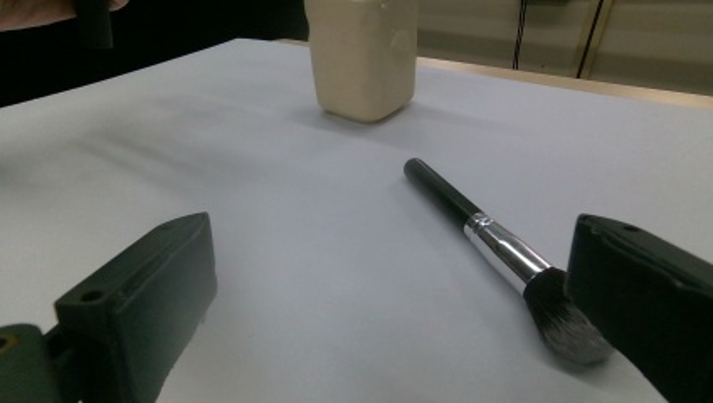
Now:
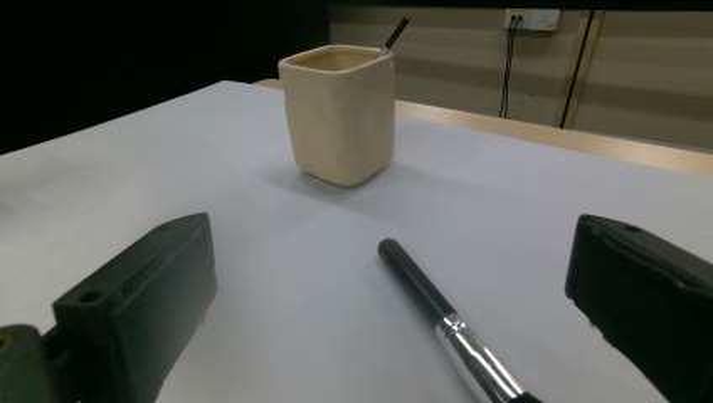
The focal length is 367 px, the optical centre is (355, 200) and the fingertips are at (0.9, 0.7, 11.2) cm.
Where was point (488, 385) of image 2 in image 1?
[516, 265]
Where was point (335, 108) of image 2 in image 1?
[362, 36]
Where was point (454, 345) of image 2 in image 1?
[483, 237]
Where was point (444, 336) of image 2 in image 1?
[473, 232]
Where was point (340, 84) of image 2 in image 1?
[367, 11]
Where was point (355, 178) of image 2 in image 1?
[377, 113]
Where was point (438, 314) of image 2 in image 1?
[465, 216]
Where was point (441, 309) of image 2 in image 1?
[468, 211]
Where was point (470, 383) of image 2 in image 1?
[498, 268]
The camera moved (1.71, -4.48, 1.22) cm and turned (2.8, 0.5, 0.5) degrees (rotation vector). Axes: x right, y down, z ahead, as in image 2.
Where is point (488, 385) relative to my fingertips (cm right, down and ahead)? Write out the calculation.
Same point in image 1: (516, 265)
Lens distortion: small
With the camera's turn undone = (516, 265) rotated by (-2.8, -0.5, -0.5) degrees = (514, 282)
Disparity in y = 282 - 385 = -103 px
Pixels from centre = 282 - 200 = 82 px
Depth = (focal length × move down - pixels from centre × move ahead) / disparity = (367 × (-4.48) - 82 × 1.22) / (-103) = (-1644.16 - 100.04) / (-103) = -1744.2 / (-103) = 16.9 cm
Right of the camera = (x - centre x) × depth / focal length = (488 - 355) × 16.9 / 367 = 6.1 cm
Down from the camera = (y - centre y) × depth / focal length = (385 - 200) × 16.9 / 367 = 8.5 cm
Offset = (right, down, depth) - fingertips = (6.1, 8.5, 16.9) - (0.9, 0.7, 11.2) = (5.2, 7.8, 5.7) cm
Would closing now pinch that exact spot? no
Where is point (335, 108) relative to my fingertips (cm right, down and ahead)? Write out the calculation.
Same point in image 1: (362, 36)
Lens distortion: small
With the camera's turn undone = (362, 36) rotated by (-2.8, -0.5, -0.5) degrees = (357, 57)
Disparity in y = 57 - 108 = -51 px
Pixels from centre = 57 - 200 = -143 px
Depth = (focal length × move down - pixels from centre × move ahead) / disparity = (367 × (-4.48) - (-143) × 1.22) / (-51) = (-1644.16 - (-174.46)) / (-51) = -1469.7 / (-51) = 28.8 cm
Right of the camera = (x - centre x) × depth / focal length = (335 - 355) × 28.8 / 367 = -1.6 cm
Down from the camera = (y - centre y) × depth / focal length = (108 - 200) × 28.8 / 367 = -7.2 cm
Offset = (right, down, depth) - fingertips = (-1.6, -7.2, 28.8) - (0.9, 0.7, 11.2) = (-2.5, -7.9, 17.6) cm
Would closing now pinch that exact spot? no
